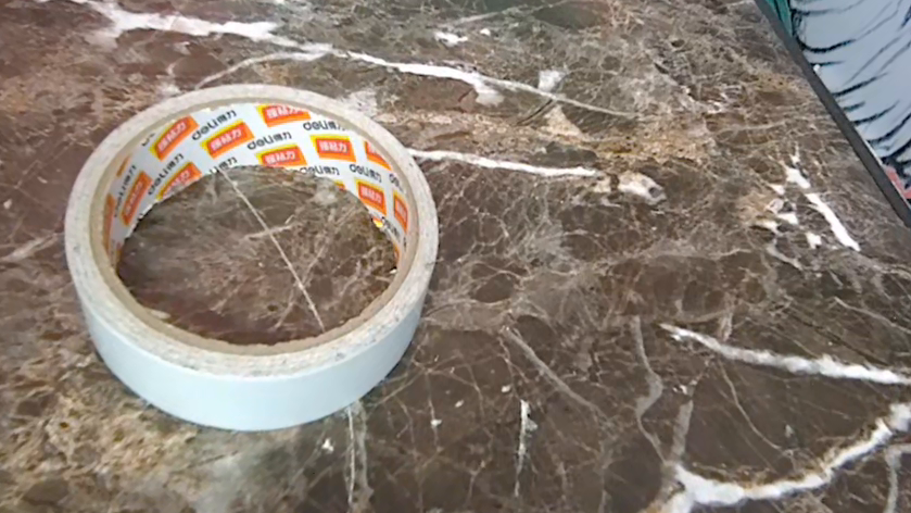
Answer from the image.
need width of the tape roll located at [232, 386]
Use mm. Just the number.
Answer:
88
